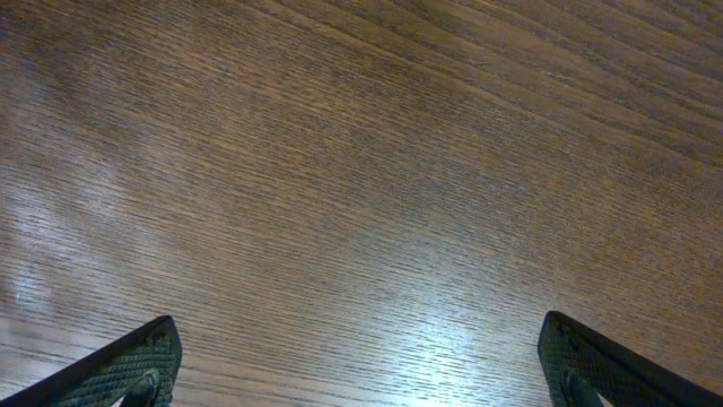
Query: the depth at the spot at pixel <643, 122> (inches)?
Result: 5.1 in.
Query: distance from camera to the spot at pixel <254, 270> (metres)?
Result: 0.146 m.
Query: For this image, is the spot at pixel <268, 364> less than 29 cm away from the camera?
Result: Yes.
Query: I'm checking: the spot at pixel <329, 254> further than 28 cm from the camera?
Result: No.
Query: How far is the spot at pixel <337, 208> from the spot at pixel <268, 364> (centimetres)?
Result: 8.0 cm.
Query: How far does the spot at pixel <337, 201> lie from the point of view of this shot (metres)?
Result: 0.137 m.
